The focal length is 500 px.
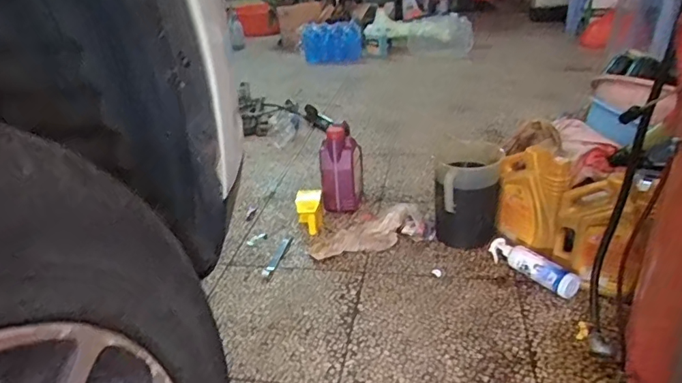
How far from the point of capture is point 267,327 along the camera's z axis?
1161 mm

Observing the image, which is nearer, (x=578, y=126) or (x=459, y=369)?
(x=459, y=369)

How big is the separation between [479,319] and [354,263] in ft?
1.18

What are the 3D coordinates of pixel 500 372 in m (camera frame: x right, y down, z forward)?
(0.320, 0.364, 1.010)

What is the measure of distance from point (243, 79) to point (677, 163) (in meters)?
2.07

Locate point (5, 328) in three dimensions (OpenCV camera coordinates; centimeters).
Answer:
(-16.0, 6.5, 23.9)

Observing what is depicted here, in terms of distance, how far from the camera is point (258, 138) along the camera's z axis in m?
2.06

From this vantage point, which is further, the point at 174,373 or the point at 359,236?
the point at 359,236

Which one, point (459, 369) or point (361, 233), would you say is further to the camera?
point (361, 233)

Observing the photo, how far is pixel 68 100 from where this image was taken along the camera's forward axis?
0.51 meters

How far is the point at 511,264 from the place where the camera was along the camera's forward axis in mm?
1291

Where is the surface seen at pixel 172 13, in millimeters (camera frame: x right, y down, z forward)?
(-133, -140, 397)

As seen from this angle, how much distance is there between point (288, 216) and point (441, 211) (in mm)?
481

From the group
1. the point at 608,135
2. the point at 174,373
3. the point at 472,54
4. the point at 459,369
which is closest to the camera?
the point at 174,373

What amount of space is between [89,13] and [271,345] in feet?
2.73

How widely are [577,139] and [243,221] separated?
99.2 cm

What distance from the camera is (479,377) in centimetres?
100.3

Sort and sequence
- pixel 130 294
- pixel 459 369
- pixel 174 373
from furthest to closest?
pixel 459 369 → pixel 174 373 → pixel 130 294

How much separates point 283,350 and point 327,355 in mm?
96

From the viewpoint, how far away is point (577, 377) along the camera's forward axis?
3.222 ft

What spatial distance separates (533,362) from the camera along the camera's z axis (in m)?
1.02

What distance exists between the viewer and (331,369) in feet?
3.42

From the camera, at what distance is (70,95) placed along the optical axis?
50.5 centimetres
